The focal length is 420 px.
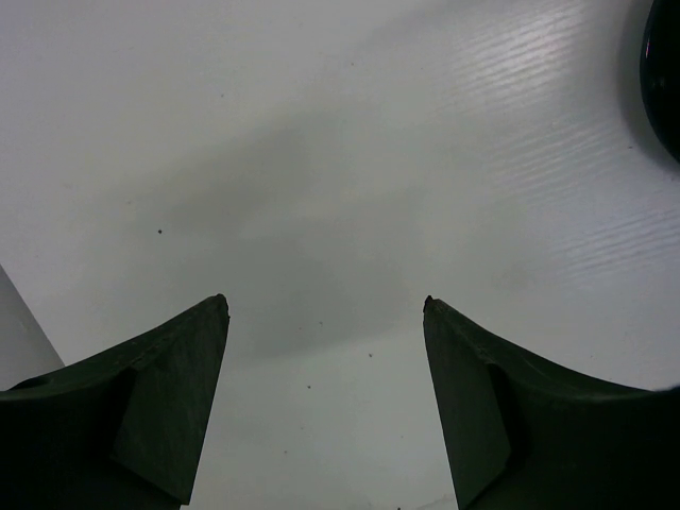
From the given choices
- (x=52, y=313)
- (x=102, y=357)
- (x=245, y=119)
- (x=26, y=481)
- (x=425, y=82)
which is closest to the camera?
(x=26, y=481)

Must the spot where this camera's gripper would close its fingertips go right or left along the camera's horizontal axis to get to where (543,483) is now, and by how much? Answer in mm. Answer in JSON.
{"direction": "right", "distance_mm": 40}

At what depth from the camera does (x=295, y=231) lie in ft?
0.878

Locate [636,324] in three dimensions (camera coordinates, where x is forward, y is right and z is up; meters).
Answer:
(0.255, 0.181, -0.043)

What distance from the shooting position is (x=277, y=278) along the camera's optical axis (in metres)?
0.281

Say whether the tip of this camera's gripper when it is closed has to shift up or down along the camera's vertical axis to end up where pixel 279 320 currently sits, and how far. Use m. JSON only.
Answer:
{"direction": "down", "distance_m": 0.027}

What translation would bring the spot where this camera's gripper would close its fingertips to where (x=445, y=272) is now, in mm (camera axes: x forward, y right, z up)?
(113, 71, 8)

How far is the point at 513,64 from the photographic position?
0.218 metres

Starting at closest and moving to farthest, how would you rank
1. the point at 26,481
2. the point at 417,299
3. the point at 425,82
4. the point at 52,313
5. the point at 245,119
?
the point at 26,481
the point at 425,82
the point at 245,119
the point at 417,299
the point at 52,313

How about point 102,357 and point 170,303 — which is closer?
point 102,357

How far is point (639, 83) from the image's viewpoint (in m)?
0.213

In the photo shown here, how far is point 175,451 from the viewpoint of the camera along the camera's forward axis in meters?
0.102

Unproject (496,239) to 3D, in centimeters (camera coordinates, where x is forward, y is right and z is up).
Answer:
(25.1, 9.2, 1.0)

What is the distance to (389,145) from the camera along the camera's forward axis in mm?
242

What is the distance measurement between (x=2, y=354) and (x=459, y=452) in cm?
43.5

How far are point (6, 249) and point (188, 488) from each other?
0.291 meters

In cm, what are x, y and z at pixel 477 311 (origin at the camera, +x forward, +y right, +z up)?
(26.8, 8.6, -3.6)

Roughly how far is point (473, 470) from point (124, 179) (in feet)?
0.878

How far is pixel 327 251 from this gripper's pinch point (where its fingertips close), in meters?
0.122

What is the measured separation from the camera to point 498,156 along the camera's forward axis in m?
0.235

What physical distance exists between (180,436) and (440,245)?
0.624 ft

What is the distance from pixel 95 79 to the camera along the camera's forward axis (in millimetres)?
253

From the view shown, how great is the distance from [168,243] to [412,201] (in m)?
0.167

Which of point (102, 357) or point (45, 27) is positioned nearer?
point (102, 357)

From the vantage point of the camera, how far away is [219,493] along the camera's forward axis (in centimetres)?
35.9

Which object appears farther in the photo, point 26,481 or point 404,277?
point 404,277

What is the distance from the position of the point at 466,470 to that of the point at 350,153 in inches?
7.31
